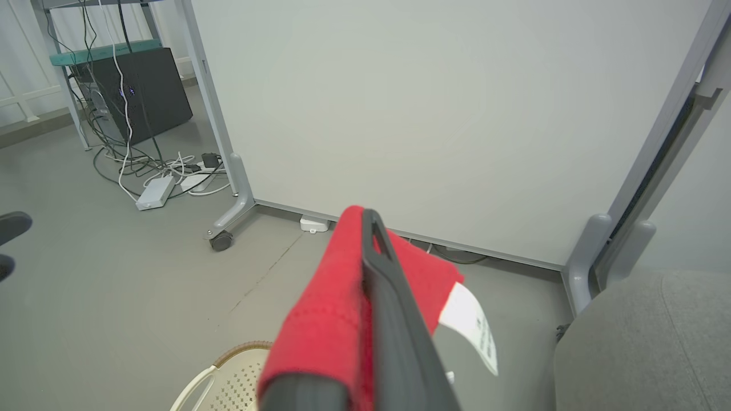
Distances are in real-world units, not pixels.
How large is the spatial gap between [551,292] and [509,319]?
151 millimetres

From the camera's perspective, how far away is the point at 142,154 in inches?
57.31

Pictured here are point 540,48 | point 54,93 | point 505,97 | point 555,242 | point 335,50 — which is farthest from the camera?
point 54,93

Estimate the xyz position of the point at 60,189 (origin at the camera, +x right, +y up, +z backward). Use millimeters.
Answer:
(-1382, 57, -1205)

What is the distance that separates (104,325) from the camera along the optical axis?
64.6 centimetres

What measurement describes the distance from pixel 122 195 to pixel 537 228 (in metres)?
1.50

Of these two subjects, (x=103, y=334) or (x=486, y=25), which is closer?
(x=486, y=25)

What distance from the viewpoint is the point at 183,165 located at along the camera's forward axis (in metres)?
1.26

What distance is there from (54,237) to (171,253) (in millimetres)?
512

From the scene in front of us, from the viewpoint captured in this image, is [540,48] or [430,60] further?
[430,60]

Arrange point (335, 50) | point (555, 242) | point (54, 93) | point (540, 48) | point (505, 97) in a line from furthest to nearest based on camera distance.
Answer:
point (54, 93)
point (555, 242)
point (335, 50)
point (505, 97)
point (540, 48)

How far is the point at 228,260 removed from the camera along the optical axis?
0.81 meters

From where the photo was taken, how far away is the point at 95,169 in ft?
4.45

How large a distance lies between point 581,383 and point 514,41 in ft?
1.68

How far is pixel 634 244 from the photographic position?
550 millimetres

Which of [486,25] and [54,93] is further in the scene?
[54,93]

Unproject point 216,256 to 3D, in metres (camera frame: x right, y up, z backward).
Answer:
(-0.438, -0.159, -0.824)

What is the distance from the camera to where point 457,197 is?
650mm

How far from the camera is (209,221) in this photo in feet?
3.16

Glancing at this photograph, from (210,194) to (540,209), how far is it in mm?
1119

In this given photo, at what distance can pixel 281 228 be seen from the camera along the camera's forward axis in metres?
0.92

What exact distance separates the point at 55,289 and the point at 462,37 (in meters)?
1.20

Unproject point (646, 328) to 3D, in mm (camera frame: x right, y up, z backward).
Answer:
(303, -135, -279)
